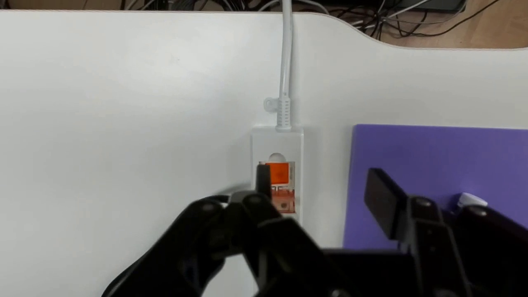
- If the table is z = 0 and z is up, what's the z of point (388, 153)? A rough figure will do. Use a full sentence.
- Measured up from the table, point (388, 153) is at 0 inches.
